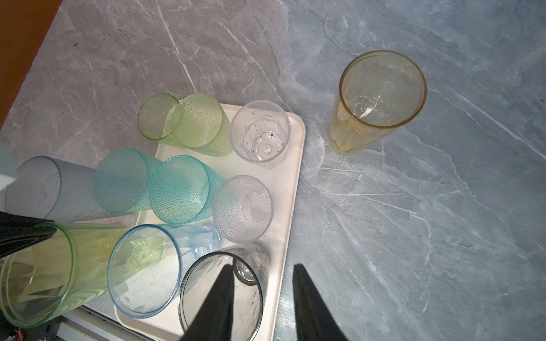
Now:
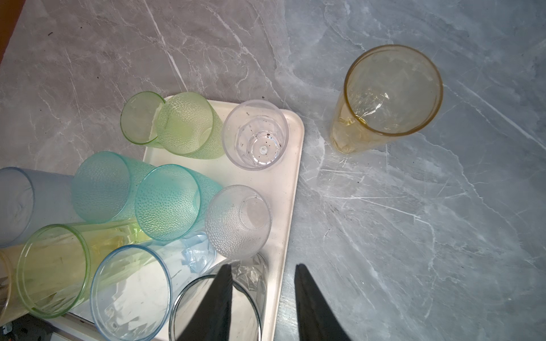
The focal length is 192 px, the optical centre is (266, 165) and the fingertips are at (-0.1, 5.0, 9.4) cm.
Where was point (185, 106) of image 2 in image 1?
[197, 106]
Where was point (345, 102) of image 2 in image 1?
[341, 100]
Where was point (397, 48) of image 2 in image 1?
[386, 53]
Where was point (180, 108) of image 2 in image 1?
[192, 108]
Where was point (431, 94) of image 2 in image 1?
[416, 93]
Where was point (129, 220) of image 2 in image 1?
[144, 207]
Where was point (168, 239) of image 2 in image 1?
[178, 223]
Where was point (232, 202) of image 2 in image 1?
[237, 195]
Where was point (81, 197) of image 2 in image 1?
[102, 188]
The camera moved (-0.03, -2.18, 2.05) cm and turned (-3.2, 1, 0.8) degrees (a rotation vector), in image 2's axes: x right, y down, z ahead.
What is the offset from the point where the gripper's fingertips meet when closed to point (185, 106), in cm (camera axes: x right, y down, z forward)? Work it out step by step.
Match in image 1: (197, 106)
Lens distortion: small
With the camera's turn undone = (197, 106) rotated by (3.2, -1, -0.8) degrees = (191, 95)
Shift in y = 95 - 106 = -11 px
Pixels from centre = 95 - 165 = -70 px
Depth = (focal length × move down - pixels from centre × move ahead) / shift = (192 × (-2.18) - (-70) × 2.05) / (-11) = (-418.56 - (-143.5)) / (-11) = -275.06 / (-11) = 25.0 cm
Right of the camera ≈ -10.5 cm
Down from the camera ≈ -7.1 cm
Offset = (right, down, depth) - fingertips = (-10.5, -7.1, 25.0) - (-0.1, 5.0, 9.4) = (-10.4, -12.1, 15.6) cm
Would the fingertips close on that exact spot? no
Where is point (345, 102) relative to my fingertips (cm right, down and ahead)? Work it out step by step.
Match in image 1: (341, 100)
Lens distortion: small, but non-square pixels can throw off triangulation
Estimated depth ≈ 17.7 cm
Right of the camera ≈ 7.3 cm
Down from the camera ≈ -5.4 cm
Offset = (right, down, depth) - fingertips = (7.3, -5.4, 17.7) - (-0.1, 5.0, 9.4) = (7.4, -10.4, 8.3) cm
Would the fingertips close on that exact spot? no
